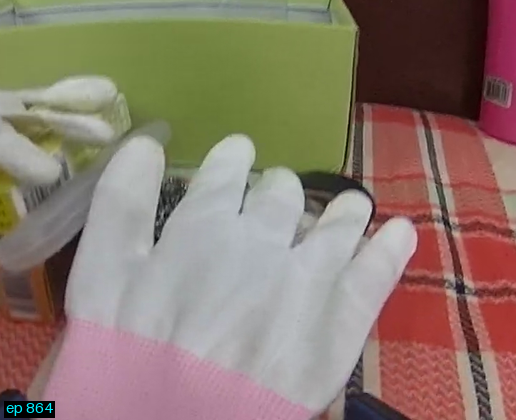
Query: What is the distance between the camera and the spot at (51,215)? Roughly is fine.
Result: 17 cm
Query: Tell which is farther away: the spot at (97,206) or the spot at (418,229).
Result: The spot at (418,229)
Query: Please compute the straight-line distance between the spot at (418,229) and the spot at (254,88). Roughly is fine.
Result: 11 cm
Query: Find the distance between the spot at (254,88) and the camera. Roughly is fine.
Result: 28 cm
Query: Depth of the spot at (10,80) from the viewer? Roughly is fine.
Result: 28 cm
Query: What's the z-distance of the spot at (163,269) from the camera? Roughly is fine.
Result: 17 cm
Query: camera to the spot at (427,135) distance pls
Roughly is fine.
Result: 36 cm
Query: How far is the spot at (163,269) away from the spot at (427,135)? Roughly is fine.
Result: 25 cm
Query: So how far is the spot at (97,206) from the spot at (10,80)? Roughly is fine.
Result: 16 cm
